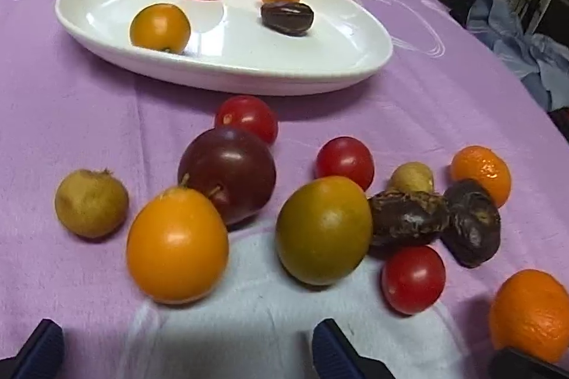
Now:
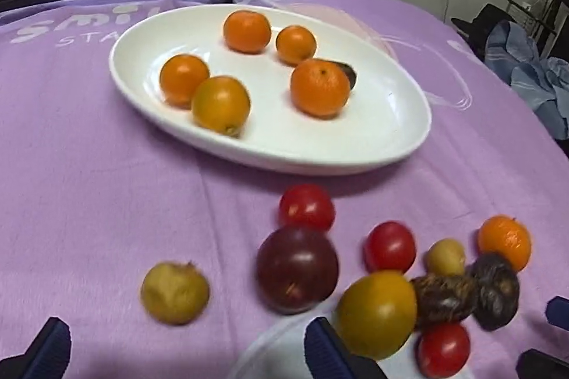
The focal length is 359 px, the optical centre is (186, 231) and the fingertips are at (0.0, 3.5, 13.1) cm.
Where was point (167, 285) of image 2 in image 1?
[77, 189]
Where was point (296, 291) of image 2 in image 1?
[221, 195]
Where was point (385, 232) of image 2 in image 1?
[337, 147]
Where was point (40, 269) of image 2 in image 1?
out of view
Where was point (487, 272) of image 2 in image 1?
[460, 198]
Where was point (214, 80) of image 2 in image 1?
[154, 6]
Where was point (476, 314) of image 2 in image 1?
[448, 239]
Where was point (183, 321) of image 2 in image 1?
[99, 235]
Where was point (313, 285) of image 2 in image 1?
[241, 184]
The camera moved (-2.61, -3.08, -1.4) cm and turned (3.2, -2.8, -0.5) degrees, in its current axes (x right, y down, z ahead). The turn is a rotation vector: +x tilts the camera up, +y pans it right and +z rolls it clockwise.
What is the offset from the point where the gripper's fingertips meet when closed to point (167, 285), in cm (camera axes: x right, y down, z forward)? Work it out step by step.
Same point in image 1: (77, 189)
Lens distortion: small
Corrected for the turn = (77, 189) rotated by (-3.2, 2.8, 0.5) degrees = (97, 209)
Disparity in y = 209 - 285 = -76 px
Pixels from centre = 209 - 231 = -22 px
Depth = (focal length × move down - pixels from centre × move ahead) / disparity = (359 × (-3.08) - (-22) × (-1.4)) / (-76) = (-1105.72 - 30.8) / (-76) = -1136.52 / (-76) = 15.0 cm
Right of the camera = (x - centre x) × depth / focal length = (167 - 186) × 15.0 / 359 = -0.8 cm
Down from the camera = (y - centre y) × depth / focal length = (285 - 231) × 15.0 / 359 = 2.3 cm
From the fingertips = (right, down, depth) - fingertips = (-0.8, 2.3, 15.0) - (0.0, 3.5, 13.1) = (-0.8, -1.2, 1.9) cm
Between the fingers? no
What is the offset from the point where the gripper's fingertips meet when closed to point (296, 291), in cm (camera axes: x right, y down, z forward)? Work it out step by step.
Same point in image 1: (221, 195)
Lens distortion: small
Corrected for the turn = (221, 195) rotated by (-3.2, 2.8, 0.5) degrees = (239, 215)
Disparity in y = 215 - 291 = -76 px
Pixels from centre = 215 - 231 = -16 px
Depth = (focal length × move down - pixels from centre × move ahead) / disparity = (359 × (-3.08) - (-16) × (-1.4)) / (-76) = (-1105.72 - 22.4) / (-76) = -1128.12 / (-76) = 14.8 cm
Right of the camera ≈ 4.8 cm
Down from the camera ≈ 2.6 cm
From the fingertips = (right, down, depth) - fingertips = (4.8, 2.6, 14.8) - (0.0, 3.5, 13.1) = (4.8, -0.9, 1.7) cm
Between the fingers? no
